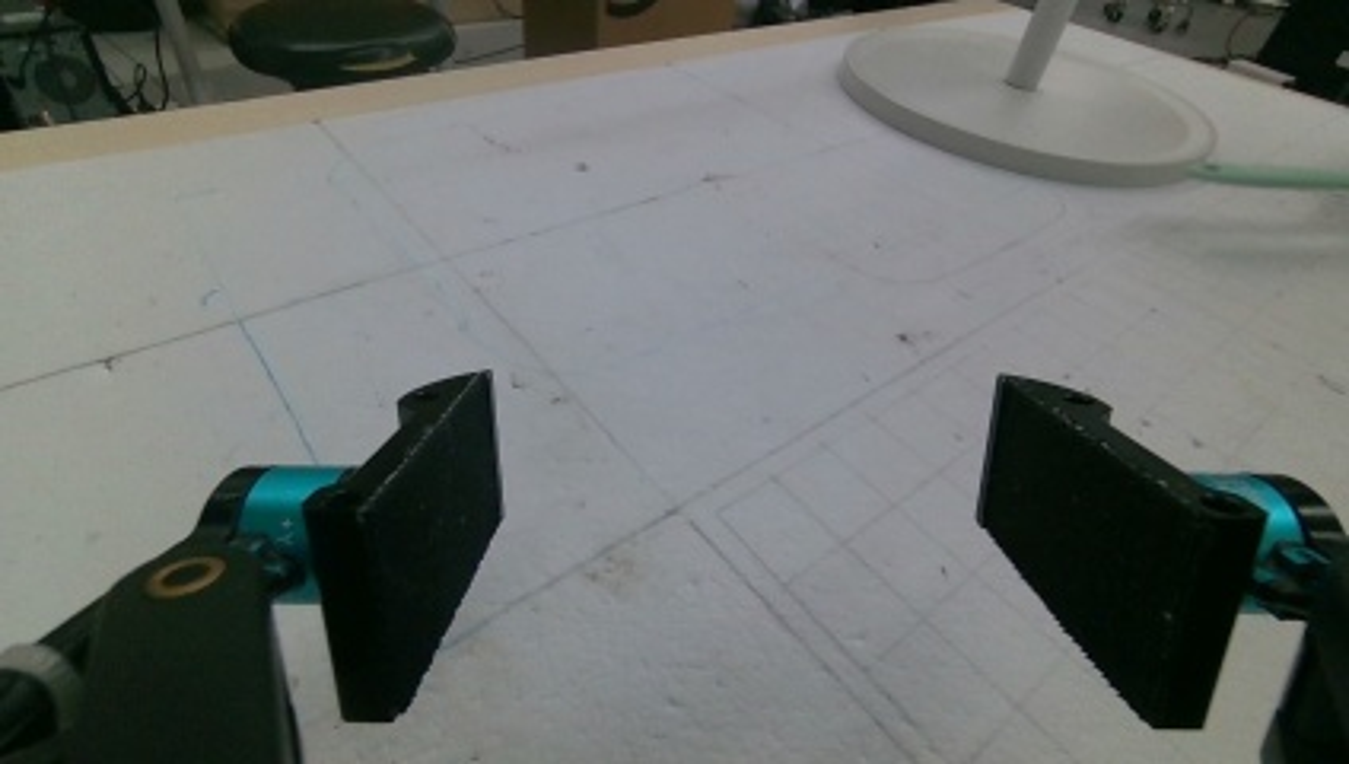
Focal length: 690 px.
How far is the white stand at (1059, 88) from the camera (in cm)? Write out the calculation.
Actual size ≈ 20.5 cm
Endpoints: (852, 47), (1204, 118)
Size in the image = √((1204 - 852)² + (118 - 47)²) = 359 px
Distance from the camera = focal length · actual size / size in the image = 690 · 20.5 / 359 = 39.4 cm
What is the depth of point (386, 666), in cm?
7.0
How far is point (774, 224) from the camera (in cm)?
27.8
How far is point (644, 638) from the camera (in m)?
0.143
